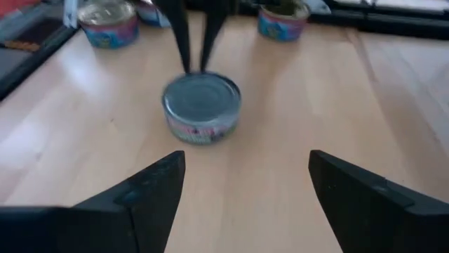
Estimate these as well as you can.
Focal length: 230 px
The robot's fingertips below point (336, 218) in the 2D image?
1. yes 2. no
2
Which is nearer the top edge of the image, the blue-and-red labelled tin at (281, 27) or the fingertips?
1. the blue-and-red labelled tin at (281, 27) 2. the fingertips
1
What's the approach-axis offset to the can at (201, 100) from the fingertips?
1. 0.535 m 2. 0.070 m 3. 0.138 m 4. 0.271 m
3
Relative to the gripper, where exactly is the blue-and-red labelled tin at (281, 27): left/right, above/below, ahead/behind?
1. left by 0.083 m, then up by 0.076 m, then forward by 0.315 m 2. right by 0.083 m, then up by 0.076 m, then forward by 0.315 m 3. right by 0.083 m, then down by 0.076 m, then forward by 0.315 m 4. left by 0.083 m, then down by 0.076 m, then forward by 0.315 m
2
